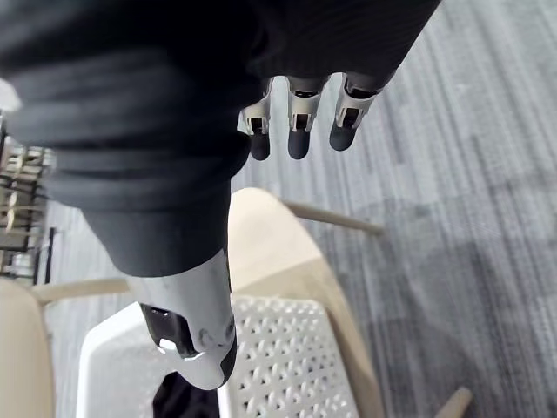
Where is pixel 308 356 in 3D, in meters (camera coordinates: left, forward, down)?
(-0.027, 0.193, 0.101)

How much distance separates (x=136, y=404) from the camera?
29.0 centimetres

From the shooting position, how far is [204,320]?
0.066 meters

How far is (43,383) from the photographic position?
14.58 inches

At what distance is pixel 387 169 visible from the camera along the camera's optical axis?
61.1cm

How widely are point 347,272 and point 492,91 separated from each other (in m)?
0.464

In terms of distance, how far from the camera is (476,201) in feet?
1.607

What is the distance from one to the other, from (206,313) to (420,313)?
58.4cm

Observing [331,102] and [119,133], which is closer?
[119,133]

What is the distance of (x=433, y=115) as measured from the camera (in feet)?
1.826

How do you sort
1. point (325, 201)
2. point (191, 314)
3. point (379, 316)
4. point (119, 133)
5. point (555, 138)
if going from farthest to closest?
point (325, 201), point (379, 316), point (555, 138), point (191, 314), point (119, 133)

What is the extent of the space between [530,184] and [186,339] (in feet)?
1.972

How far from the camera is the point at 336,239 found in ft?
2.230

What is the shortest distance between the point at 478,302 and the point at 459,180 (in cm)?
22.8

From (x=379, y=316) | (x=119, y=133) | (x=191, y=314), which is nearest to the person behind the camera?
(x=119, y=133)

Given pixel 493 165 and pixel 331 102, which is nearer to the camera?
pixel 493 165

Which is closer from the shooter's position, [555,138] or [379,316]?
[555,138]

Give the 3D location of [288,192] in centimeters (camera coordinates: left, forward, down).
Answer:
(-5.3, 81.6, -8.2)

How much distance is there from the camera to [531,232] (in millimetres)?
434

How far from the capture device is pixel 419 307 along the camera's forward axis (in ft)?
1.743

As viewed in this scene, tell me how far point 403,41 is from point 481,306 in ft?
1.848

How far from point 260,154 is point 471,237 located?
50.4 cm

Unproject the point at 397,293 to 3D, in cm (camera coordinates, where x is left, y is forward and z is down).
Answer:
(-27.0, 56.4, 15.8)
